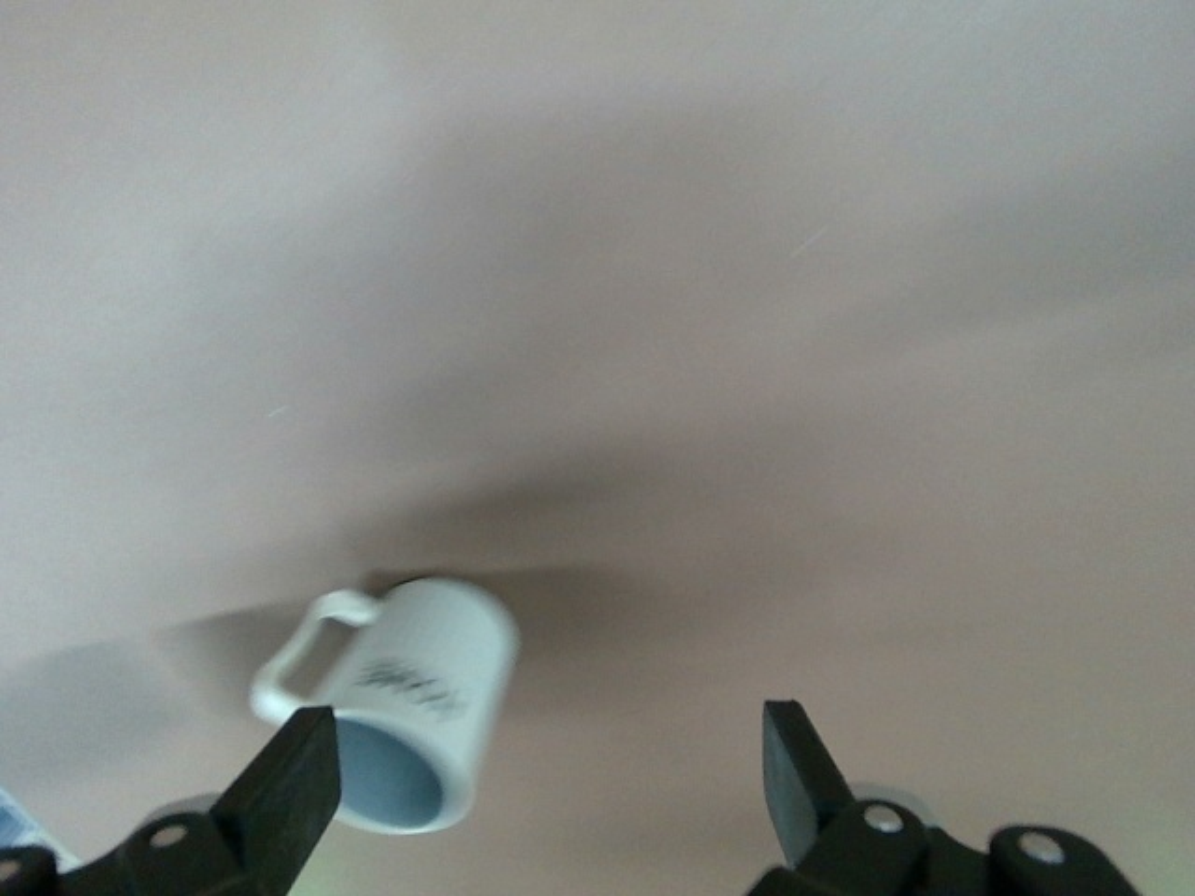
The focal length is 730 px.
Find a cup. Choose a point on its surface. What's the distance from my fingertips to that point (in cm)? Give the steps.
Where the fingertips would meet: pixel (554, 713), depth ~ 16.4 cm
Cup: pixel (413, 689), depth ~ 32.7 cm
Ahead = object depth - fingertip depth = 32.7 - 16.4 = 16.3 cm
Right of the fingertips ~ -7.5 cm
Down from the fingertips ~ 4.9 cm
Total distance = sqrt(ahead**2 + right**2 + down**2) = sqrt(16.3**2 + (-7.5)**2 + 4.9**2) = 18.6 cm
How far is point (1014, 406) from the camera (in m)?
0.29
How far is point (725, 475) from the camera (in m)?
0.33
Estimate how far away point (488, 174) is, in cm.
28.4
